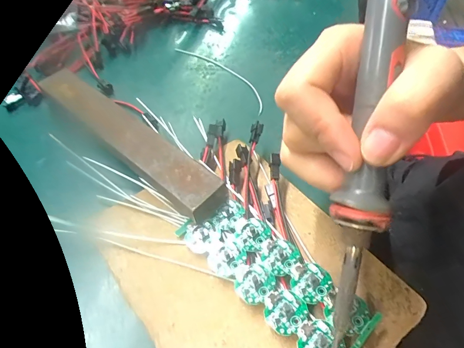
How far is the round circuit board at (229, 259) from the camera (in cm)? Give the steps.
Endpoints: (235, 245), (214, 272)
Physical size ≈ 2.0 cm
Size in pixels = √((235 − 214)² + (272 − 245)²) = 34 px
Focal length ≈ 340 px
Distance from the camera = focal length × physical size ÷ size in pixels = 340 × 2.0 ÷ 34 = 20.0 cm
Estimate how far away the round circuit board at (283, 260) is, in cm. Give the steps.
Endpoints: (263, 248), (289, 273)
Physical size ≈ 2.1 cm
Size in pixels = √((289 − 263)² + (273 − 248)²) = 36 px
Distance from the camera = focal length × physical size ÷ size in pixels = 340 × 2.1 ÷ 36 = 19.8 cm
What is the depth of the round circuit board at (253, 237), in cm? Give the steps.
Endpoints: (234, 234), (271, 234)
Physical size ≈ 2.3 cm
Size in pixels = 271 − 234 = 37 px
Distance from the camera = focal length × physical size ÷ size in pixels = 340 × 2.3 ÷ 37 = 21.1 cm
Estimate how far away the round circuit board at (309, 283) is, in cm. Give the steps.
Endpoints: (290, 283), (333, 283)
Physical size ≈ 2.4 cm
Size in pixels = 333 − 290 = 43 px
Distance from the camera = focal length × physical size ÷ size in pixels = 340 × 2.4 ÷ 43 = 19.0 cm
